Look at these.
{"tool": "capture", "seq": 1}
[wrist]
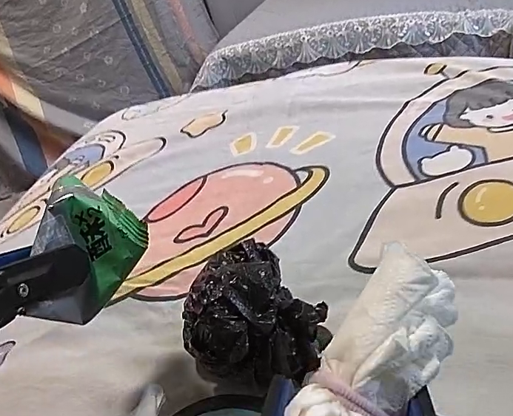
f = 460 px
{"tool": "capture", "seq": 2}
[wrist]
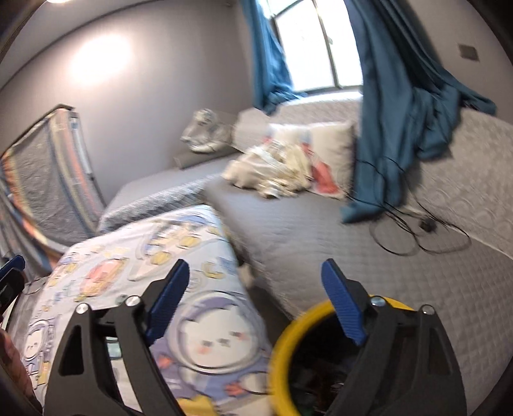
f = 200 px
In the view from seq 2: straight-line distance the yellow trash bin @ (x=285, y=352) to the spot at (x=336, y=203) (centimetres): 71.8
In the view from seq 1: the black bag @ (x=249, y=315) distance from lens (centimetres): 20.1
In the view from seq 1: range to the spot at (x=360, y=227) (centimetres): 29.1
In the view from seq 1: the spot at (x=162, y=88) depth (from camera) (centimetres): 196.0
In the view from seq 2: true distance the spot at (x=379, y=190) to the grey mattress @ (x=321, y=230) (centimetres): 33.6
